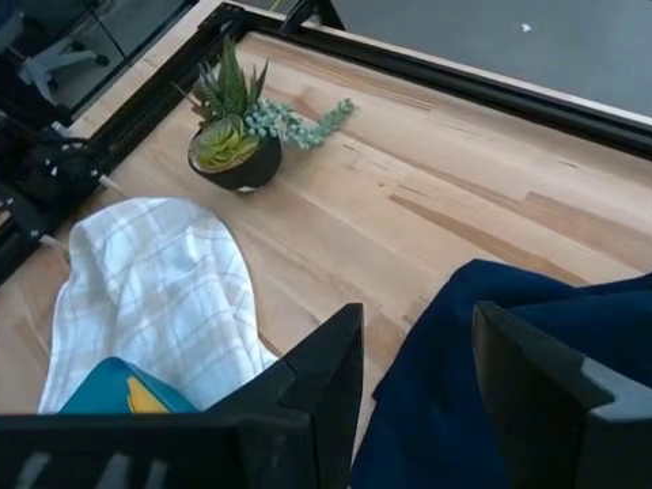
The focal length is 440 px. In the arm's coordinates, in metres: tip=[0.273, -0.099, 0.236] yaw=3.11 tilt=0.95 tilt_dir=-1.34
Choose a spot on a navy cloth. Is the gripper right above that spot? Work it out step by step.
Navy cloth: at (649, 323)
Going straight down, the gripper lands at: (519, 444)
Gap right in the picture ≈ 0.096 m
Gap up in the picture ≈ 0.065 m
Picture right, in the arm's axes = (cos(yaw), sin(yaw)) = (cos(3.11), sin(3.11)) = (-1.000, 0.032)
Picture up, in the arm's axes = (-sin(yaw), cos(yaw)) = (-0.032, -1.000)
Move = gap right × picture right + gap up × picture up = 0.096 × (-1.000, 0.032) + 0.065 × (-0.032, -1.000) = (-0.098, -0.062) m
Target = tip + move = (0.273, -0.099) + (-0.098, -0.062) = (0.175, -0.161) m
Length of the move = √((-0.098)² + (-0.062)²) = 0.116 m
Lined up (within 0.02 m)? 0.116 ≥ 0.02, so no
